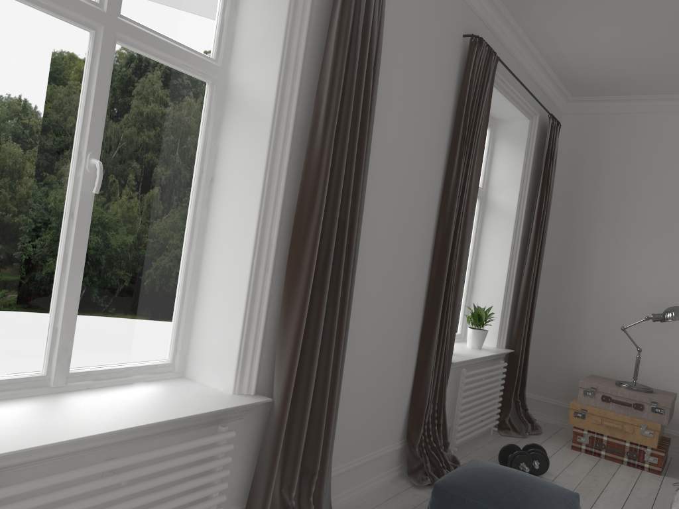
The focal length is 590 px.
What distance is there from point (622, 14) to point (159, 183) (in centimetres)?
310

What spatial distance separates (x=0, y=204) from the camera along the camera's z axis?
182 centimetres

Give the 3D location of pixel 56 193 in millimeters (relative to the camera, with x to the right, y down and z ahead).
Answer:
(-943, -202, 1962)

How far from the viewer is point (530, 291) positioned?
5.05 meters

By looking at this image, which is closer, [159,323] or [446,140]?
[159,323]

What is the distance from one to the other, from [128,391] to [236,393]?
404 millimetres

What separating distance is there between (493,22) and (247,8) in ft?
6.85

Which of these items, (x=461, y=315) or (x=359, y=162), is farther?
(x=461, y=315)

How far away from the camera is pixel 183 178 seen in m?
2.39

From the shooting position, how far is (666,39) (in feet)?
13.0

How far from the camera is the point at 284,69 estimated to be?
2.32 m

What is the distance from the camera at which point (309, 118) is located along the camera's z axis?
2447 mm

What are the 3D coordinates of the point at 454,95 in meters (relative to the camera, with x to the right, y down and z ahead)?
(0.70, -0.97, 3.58)

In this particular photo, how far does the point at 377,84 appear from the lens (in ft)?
8.62

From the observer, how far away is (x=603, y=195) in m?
5.35

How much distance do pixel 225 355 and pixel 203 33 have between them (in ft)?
4.28

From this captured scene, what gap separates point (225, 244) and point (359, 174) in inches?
25.4

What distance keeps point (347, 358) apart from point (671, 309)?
294 centimetres

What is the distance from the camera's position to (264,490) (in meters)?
2.28

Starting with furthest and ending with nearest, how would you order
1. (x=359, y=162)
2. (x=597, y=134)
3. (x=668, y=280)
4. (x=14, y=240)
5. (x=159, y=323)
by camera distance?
(x=597, y=134)
(x=668, y=280)
(x=359, y=162)
(x=159, y=323)
(x=14, y=240)

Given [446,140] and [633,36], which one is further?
[633,36]

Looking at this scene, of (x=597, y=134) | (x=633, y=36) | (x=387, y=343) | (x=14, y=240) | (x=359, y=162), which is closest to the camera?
(x=14, y=240)

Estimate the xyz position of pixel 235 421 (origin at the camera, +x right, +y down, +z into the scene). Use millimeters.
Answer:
(-406, 656, 2302)
